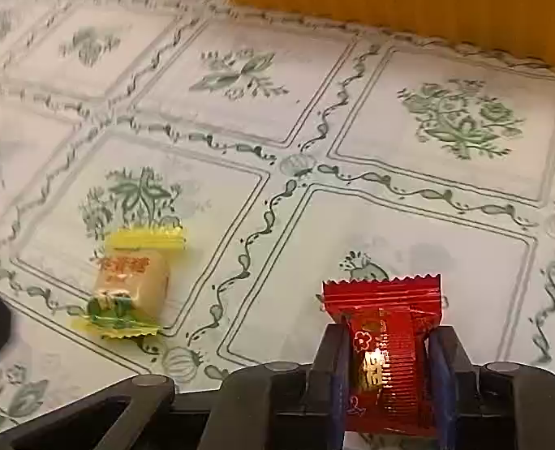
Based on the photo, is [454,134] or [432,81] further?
[432,81]

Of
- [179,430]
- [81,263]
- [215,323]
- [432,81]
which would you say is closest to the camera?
[179,430]

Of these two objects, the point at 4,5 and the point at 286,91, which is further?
the point at 4,5

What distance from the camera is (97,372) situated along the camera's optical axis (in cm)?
18.9

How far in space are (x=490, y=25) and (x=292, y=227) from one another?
0.120 metres

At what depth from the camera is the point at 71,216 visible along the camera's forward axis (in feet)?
0.766

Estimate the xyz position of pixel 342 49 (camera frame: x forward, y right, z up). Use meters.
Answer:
(0.267, 0.028, 0.080)

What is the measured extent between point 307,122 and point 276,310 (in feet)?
0.281

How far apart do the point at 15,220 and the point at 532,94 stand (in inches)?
8.69

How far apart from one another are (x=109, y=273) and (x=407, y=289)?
0.333 feet

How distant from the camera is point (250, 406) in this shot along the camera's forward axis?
0.276ft

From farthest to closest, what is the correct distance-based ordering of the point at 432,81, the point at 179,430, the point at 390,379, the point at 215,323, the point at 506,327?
the point at 432,81
the point at 215,323
the point at 506,327
the point at 390,379
the point at 179,430

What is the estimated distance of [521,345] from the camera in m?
0.166

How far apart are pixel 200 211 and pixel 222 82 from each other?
0.239 ft

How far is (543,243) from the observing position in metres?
0.186

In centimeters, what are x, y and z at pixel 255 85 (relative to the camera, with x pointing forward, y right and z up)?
(26.1, -1.0, 6.1)

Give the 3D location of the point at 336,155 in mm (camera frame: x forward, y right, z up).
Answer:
(226, 22, 26)

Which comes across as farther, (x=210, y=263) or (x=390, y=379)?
(x=210, y=263)

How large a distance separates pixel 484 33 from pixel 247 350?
0.537ft

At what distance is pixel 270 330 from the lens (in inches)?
7.36

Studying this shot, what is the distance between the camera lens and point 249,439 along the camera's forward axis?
0.076 metres

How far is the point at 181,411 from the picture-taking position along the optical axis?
8.9cm

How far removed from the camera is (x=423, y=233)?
19.8cm
